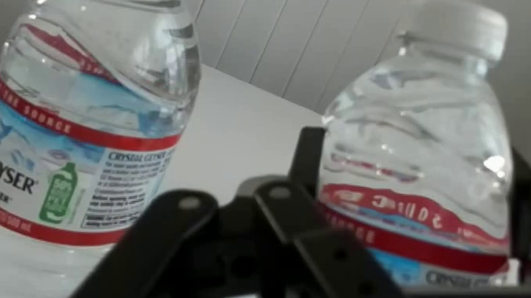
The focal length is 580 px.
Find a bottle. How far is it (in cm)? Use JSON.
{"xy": [415, 163], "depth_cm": 14.8}
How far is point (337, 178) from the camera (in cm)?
14.6
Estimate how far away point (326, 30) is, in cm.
123.1
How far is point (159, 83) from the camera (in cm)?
17.8
